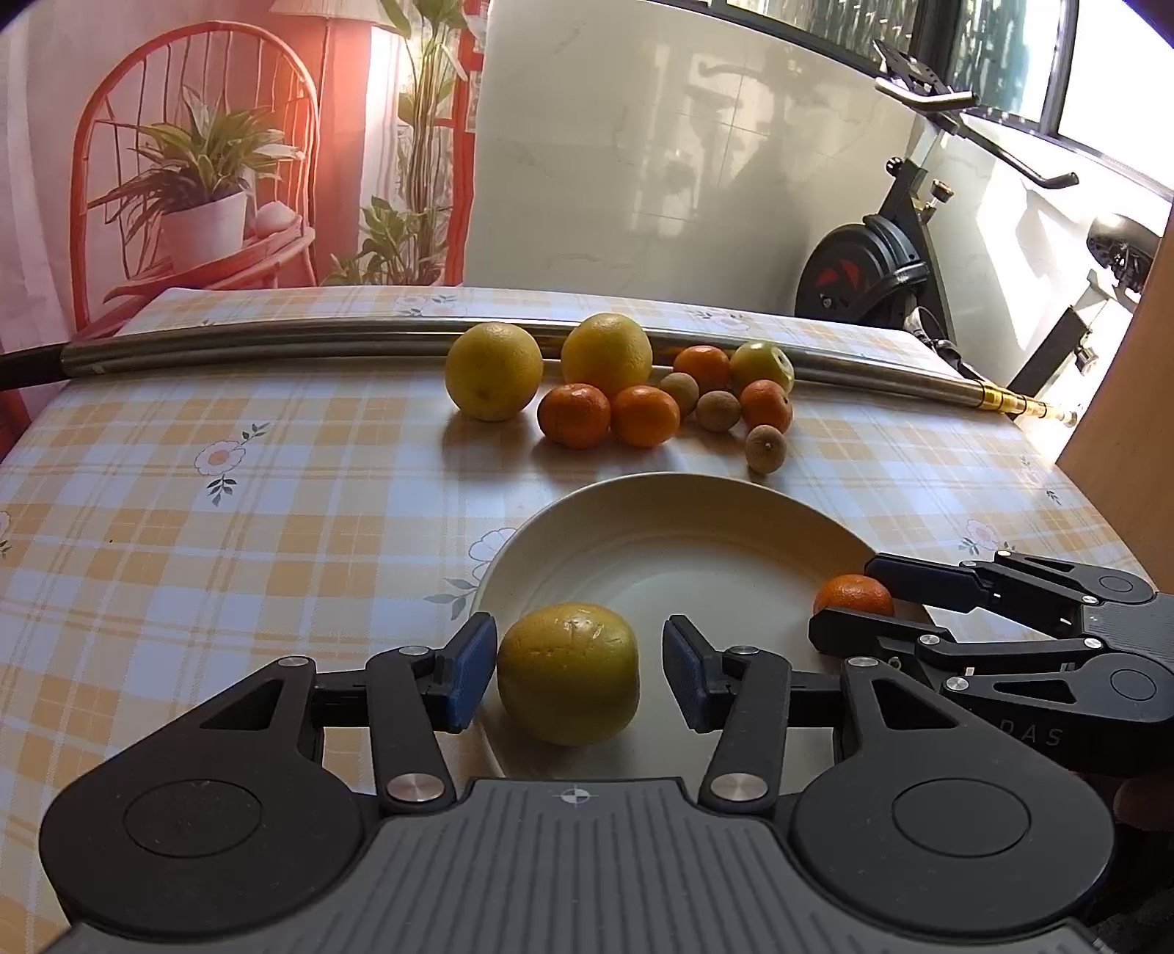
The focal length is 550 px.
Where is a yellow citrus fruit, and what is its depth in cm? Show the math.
Pixel: (609, 349)
Edge pixels: (567, 337), (650, 370)
Size in the image = sqrt((650 - 567)^2 + (370 - 337)^2) = 89 px
Actual size ≈ 5.3 cm
Depth = focal length * actual size / size in the image = 550 * 5.3 / 89 = 32.8 cm
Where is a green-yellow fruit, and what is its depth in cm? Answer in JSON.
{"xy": [760, 359], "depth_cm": 34.9}
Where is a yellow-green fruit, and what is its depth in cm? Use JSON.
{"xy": [569, 667], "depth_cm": 13.5}
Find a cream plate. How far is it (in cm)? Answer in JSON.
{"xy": [739, 558], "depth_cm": 25.0}
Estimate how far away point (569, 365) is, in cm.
32.2
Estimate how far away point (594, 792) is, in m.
0.060
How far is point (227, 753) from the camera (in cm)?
5.9
